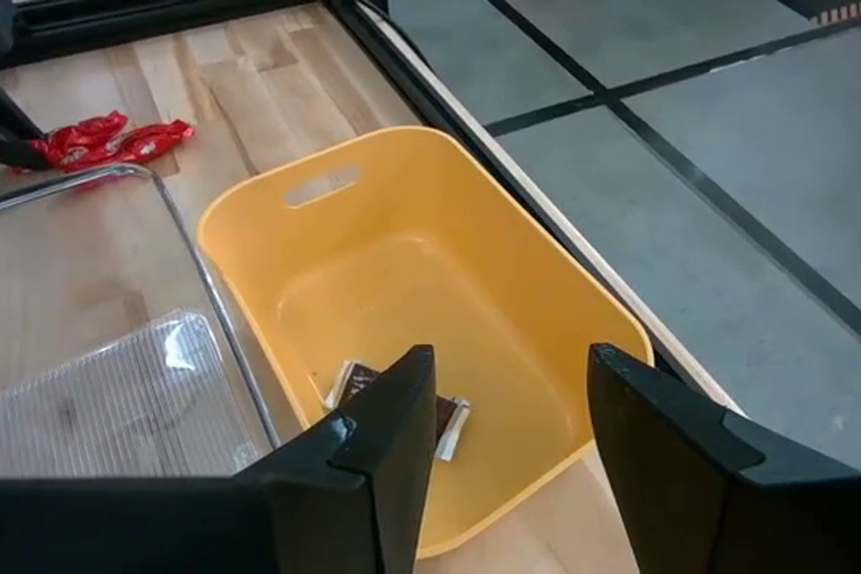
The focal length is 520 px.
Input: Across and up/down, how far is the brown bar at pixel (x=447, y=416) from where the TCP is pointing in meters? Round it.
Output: Left by 0.03 m / down by 0.10 m.
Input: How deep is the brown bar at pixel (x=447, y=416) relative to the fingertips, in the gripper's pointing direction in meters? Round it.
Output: Around 0.13 m.
